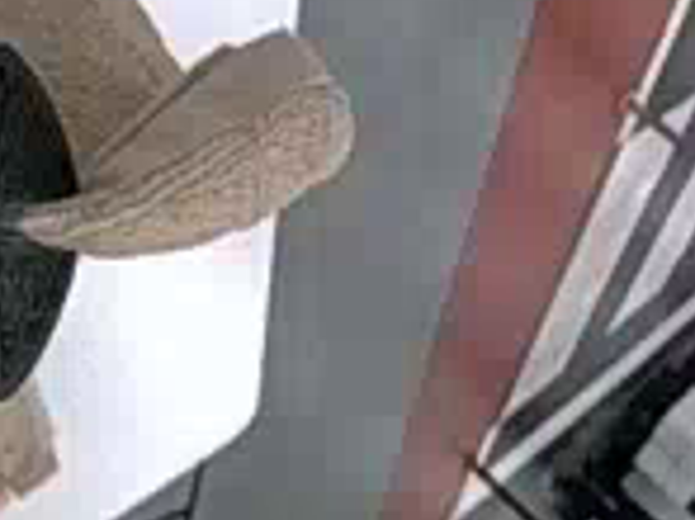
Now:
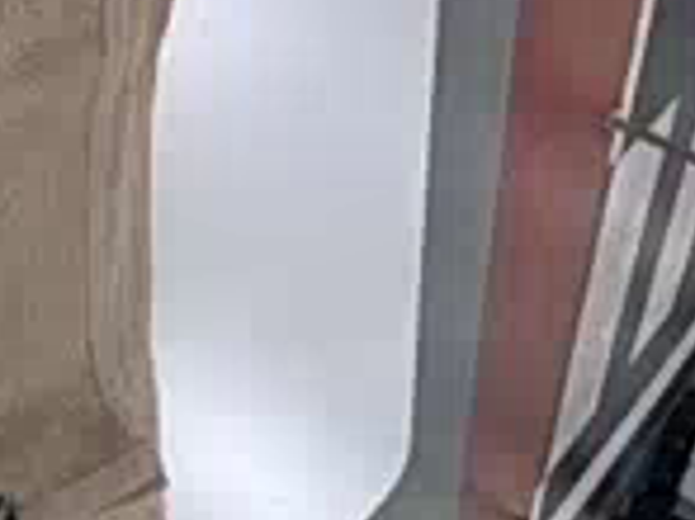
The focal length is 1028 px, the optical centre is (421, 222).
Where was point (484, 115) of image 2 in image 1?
[492, 74]
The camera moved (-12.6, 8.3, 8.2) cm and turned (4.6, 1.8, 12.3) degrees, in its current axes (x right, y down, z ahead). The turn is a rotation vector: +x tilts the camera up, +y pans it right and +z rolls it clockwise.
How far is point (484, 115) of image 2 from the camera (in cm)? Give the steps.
Same point in image 1: (492, 74)
Lens distortion: small
Corrected for the turn = (492, 74) rotated by (-4.6, -1.8, -12.3) degrees = (435, 149)
Disparity in x = 435 − 484 = -49 px
Pixels from centre = 435 − 421 = 14 px
Depth = (focal length × move right − pixels from centre × move ahead) / disparity = (1028 × (-12.6) − 14 × 8.2) / (-49) = (-12952.8 − 114.8) / (-49) = -13067.6 / (-49) = 266.7 cm
